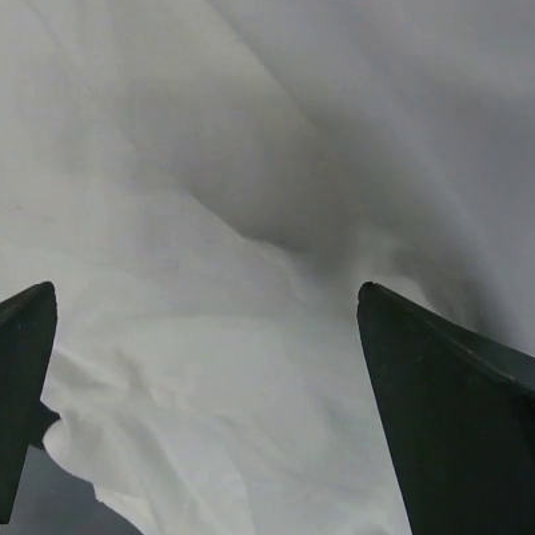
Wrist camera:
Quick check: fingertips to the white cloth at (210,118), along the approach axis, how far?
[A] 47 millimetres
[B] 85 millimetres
[A]
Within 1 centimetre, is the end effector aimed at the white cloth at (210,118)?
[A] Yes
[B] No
[B]
